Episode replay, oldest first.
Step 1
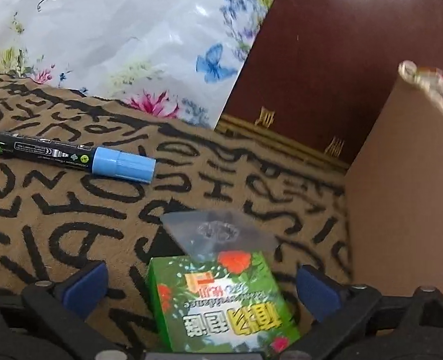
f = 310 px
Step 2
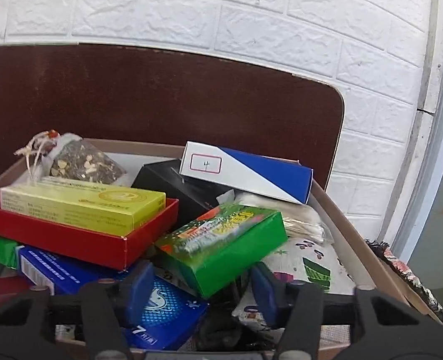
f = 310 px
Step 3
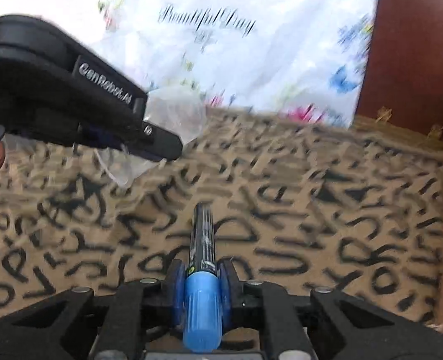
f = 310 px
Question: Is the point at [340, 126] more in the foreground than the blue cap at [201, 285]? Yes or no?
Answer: No.

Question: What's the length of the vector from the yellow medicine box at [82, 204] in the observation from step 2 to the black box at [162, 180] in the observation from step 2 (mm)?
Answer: 81

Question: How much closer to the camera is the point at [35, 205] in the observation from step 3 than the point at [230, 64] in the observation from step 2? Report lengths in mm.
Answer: 96

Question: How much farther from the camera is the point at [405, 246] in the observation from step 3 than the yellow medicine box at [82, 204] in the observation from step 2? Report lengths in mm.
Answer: 28

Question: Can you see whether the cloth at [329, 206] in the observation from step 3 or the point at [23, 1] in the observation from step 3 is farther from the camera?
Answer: point at [23, 1] in the observation from step 3

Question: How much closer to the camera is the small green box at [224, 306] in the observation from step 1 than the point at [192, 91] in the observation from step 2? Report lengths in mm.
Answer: 238

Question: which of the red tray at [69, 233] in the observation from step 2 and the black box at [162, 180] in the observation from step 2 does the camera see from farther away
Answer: black box

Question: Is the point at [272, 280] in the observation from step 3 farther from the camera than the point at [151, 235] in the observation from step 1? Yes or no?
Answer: Yes.

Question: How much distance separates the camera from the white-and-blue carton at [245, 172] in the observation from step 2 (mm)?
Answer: 264

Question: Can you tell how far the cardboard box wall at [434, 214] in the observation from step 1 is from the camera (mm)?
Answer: 120

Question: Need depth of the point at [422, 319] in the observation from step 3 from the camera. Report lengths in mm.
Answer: 158

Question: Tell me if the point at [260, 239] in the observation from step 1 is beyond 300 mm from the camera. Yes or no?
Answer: No.

